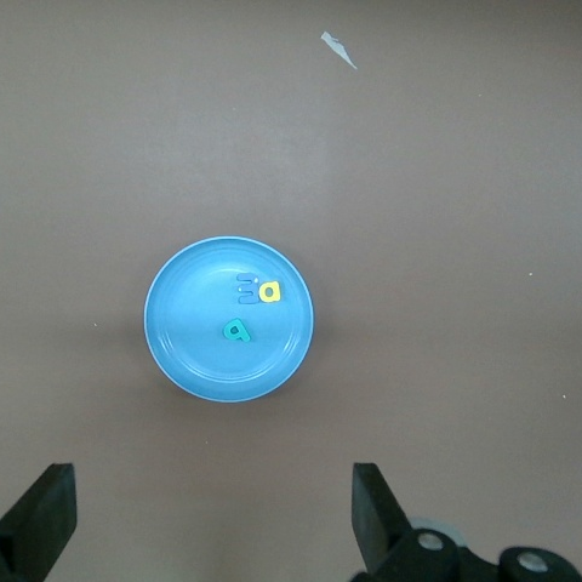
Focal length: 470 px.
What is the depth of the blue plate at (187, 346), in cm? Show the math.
True size ≈ 19.9 cm
Edge pixels: (143, 319), (313, 319)
Size in pixels = 313 - 143 = 170 px
Distance = focal length · true size / size in pixels = 470 · 19.9 / 170 = 55.0 cm
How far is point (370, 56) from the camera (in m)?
0.538
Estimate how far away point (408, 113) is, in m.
0.548
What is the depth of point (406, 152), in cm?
55.4
